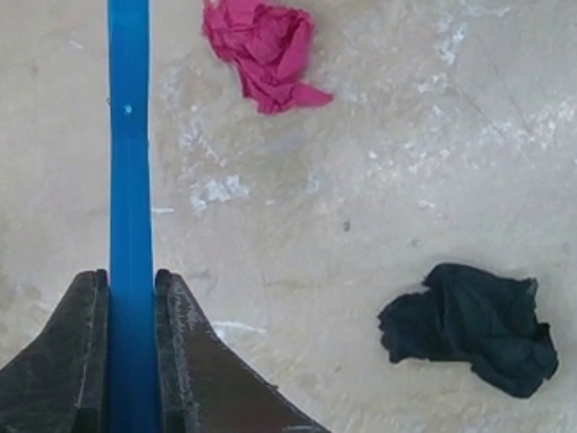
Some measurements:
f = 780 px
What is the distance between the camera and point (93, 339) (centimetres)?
About 10.5 cm from the camera.
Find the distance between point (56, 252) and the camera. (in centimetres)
The depth is 38.4 cm.
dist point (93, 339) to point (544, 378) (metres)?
That's roughly 0.256 m.
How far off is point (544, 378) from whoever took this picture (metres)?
0.325 m from the camera.
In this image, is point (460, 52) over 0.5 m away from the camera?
no
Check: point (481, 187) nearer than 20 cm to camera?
no
